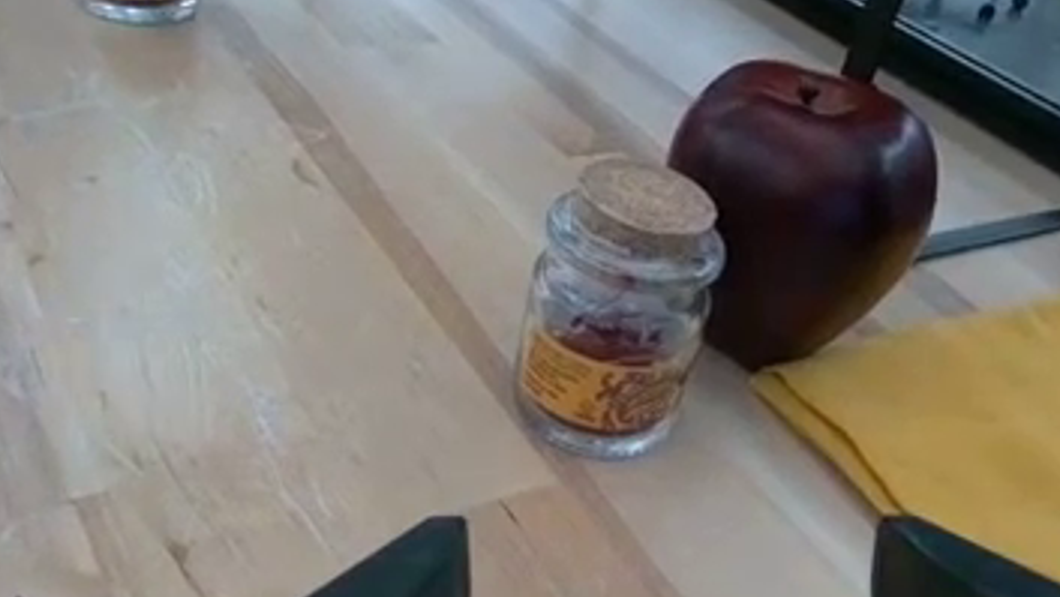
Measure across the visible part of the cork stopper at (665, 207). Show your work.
Physical span ≈ 2.8 cm
Opposite edges: (590, 207), (713, 207)
Span in pixels = 713 - 590 = 123 px
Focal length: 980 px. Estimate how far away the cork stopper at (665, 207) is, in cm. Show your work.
Distance = focal length * physical span / span in pixels = 980 * 2.8 / 123 = 22.3 cm
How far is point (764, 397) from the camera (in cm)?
25.8
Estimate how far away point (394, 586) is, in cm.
8.5
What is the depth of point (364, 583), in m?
0.086
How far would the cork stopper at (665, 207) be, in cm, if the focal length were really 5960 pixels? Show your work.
Distance = focal length * physical span / span in pixels = 5960 * 2.8 / 123 = 135.7 cm
